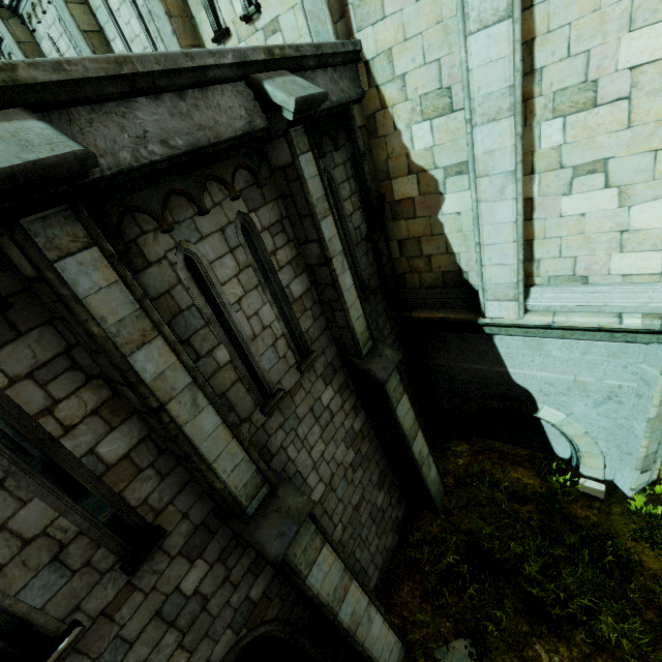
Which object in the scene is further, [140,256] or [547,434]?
[547,434]

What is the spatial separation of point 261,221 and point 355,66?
3734mm

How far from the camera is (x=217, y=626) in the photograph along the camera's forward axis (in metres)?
4.38

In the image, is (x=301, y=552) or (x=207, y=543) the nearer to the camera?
(x=207, y=543)

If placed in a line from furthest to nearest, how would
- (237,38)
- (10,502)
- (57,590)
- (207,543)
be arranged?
(237,38), (207,543), (57,590), (10,502)

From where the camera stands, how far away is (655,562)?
6543mm

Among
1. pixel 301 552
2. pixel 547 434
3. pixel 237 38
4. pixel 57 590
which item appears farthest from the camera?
pixel 547 434

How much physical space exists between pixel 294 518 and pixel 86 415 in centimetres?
277

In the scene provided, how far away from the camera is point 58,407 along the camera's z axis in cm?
297

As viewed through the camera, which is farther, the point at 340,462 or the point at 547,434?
the point at 547,434

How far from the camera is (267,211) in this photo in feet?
15.7

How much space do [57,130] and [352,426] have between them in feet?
19.9

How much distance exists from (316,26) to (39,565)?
8.01 meters

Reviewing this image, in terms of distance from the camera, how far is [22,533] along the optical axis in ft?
9.26

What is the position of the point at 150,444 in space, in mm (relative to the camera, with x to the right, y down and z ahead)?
(-1986, 1246, 3643)

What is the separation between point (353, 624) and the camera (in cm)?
545

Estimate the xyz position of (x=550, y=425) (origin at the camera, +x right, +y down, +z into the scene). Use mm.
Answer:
(5489, 2363, 8266)

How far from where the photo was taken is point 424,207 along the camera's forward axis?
670 cm

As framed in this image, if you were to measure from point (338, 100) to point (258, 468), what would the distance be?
19.3 ft

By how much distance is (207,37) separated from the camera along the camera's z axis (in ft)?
23.8

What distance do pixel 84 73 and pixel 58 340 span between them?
222 cm

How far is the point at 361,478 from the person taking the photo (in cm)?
702

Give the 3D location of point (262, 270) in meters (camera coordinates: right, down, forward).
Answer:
(-1.03, -0.91, 4.95)
